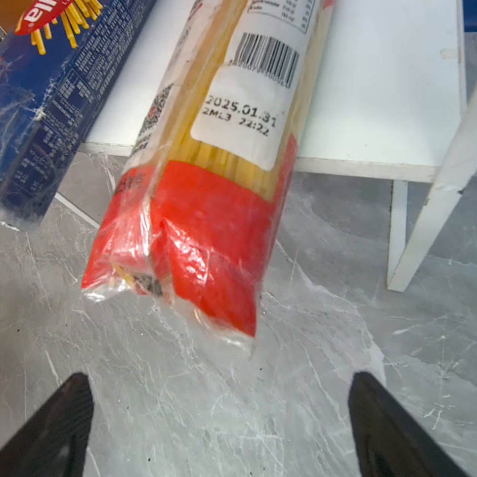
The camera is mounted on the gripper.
I want to know the distance between the gripper fingertips and the red-ended pack at (208,220). Tell me briefly.
I estimate 4.8 cm.
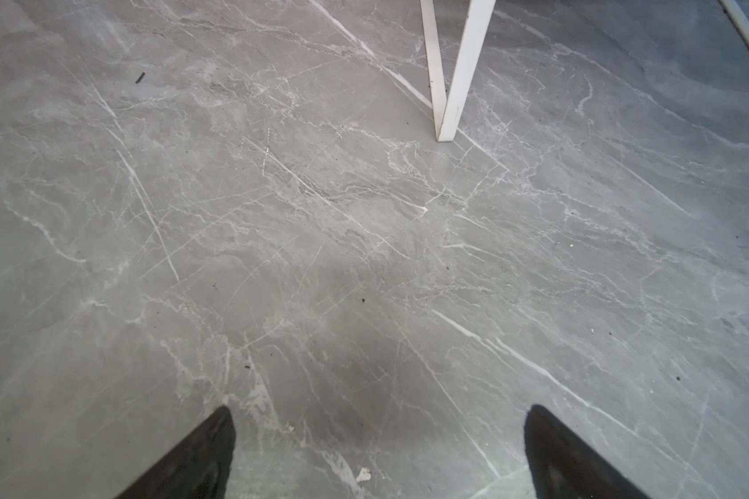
I want to know the distance between the gripper fingertips and the shelf leg at (459,60). Tell me briefly.
I estimate 17.5 cm.
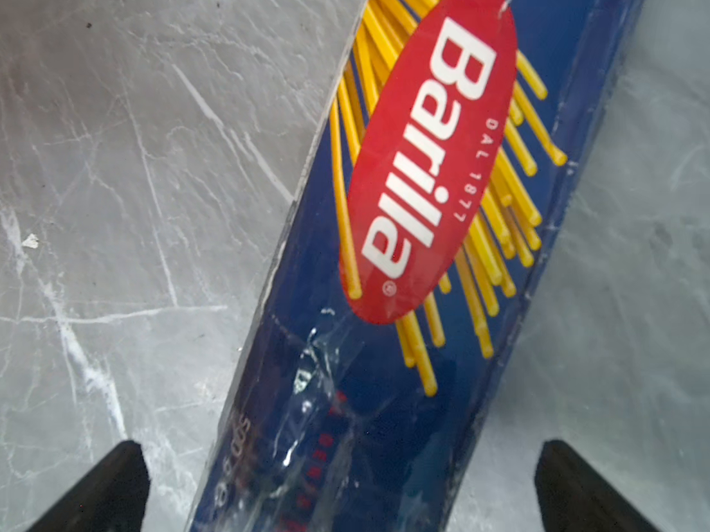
I want to know the distance between the gripper fingertips and the Barilla pack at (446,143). Tell me briefly.
I estimate 7.3 cm.
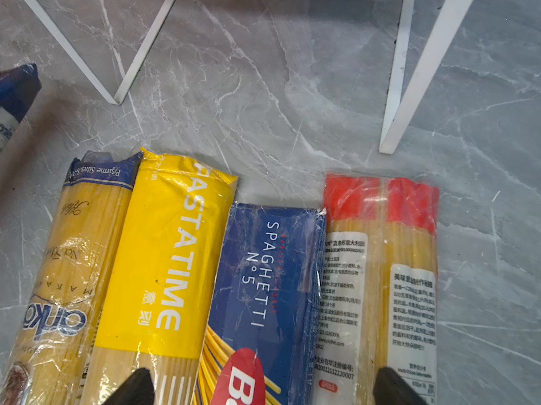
I want to know the distance between the gripper fingertips and the Barilla pack at (258,328). Tell me briefly.
I estimate 7.5 cm.
